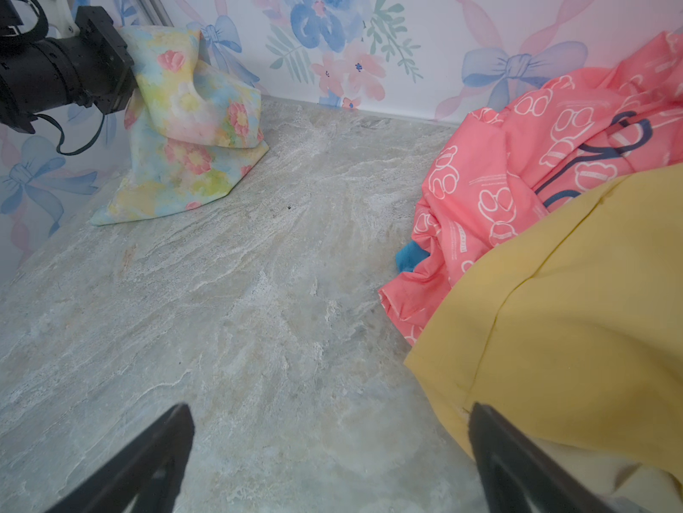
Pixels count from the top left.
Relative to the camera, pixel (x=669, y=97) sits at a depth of 26.2 cm.
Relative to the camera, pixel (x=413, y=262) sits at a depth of 35.1 cm.
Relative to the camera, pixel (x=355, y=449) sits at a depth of 27.7 cm.
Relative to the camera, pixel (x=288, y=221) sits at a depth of 42.8 cm.
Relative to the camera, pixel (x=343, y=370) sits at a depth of 31.3 cm.
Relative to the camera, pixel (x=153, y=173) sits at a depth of 41.5 cm.
